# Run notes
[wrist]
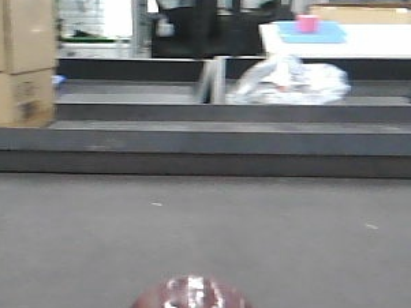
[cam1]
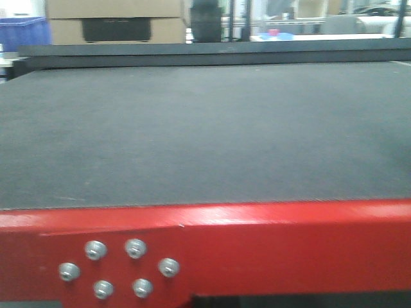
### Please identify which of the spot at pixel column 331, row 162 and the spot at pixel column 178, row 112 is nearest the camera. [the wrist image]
That's the spot at pixel column 331, row 162.

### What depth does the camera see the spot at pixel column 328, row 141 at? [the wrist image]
Maybe 39.7 in.

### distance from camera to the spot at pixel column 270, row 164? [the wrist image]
It's roughly 40.4 in from the lens.

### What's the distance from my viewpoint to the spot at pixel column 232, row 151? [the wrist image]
Somewhere near 40.2 in.

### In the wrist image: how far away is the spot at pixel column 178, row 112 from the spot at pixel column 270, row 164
That's roughly 10.6 in.

